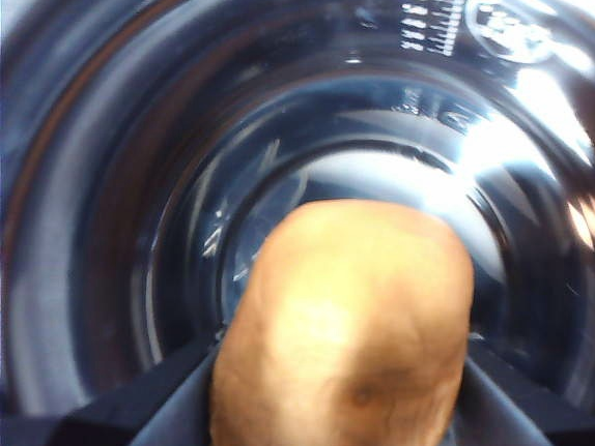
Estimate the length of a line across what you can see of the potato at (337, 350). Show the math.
True size ≈ 4.8 cm
Endpoints: (223, 339), (463, 362)
Apparent size = √((463 - 223)² + (362 - 339)²) = 241 px
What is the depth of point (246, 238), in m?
0.18
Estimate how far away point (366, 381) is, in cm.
8.1
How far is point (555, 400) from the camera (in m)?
0.08
